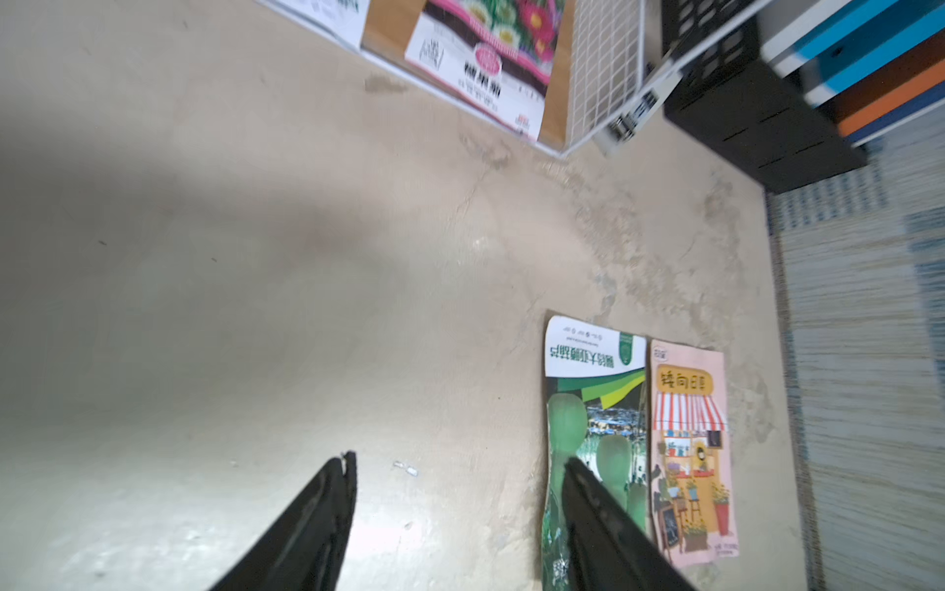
Which way should the wrist camera pan, left or right, to bring the pink shop-front seed bag located at (690, 441) to the middle of the image? Format: JSON Answer: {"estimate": "right"}
Viewed in portrait after a clockwise quarter-turn, does the pink shop-front seed bag located at (690, 441) lie toward the top or bottom? Format: JSON Answer: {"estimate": "bottom"}
